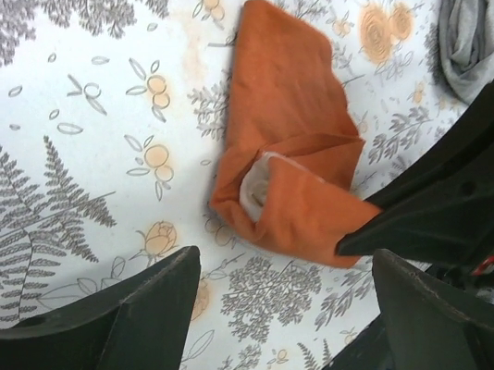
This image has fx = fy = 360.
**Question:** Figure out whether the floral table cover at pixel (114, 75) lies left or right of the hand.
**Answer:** Left.

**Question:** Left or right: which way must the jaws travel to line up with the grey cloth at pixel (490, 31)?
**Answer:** Right.

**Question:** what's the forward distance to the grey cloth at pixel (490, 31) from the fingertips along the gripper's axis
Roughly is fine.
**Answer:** 26 centimetres.

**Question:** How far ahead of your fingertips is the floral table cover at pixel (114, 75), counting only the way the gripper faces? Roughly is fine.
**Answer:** 8 centimetres.

